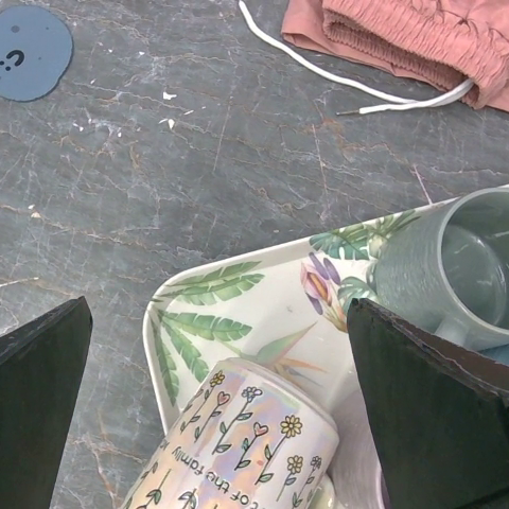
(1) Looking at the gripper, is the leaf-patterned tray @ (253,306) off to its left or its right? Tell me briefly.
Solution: Right, as far as I can tell.
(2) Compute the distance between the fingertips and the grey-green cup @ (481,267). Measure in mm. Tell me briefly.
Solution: The grey-green cup @ (481,267) is 268 millimetres away.
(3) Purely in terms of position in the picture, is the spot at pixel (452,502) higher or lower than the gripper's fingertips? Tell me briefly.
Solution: The spot at pixel (452,502) is lower in the picture.
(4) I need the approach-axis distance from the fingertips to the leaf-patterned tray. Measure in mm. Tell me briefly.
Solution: 103 millimetres or so.
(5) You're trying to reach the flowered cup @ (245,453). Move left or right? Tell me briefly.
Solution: That's right.
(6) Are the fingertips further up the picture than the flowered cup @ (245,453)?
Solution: Yes.
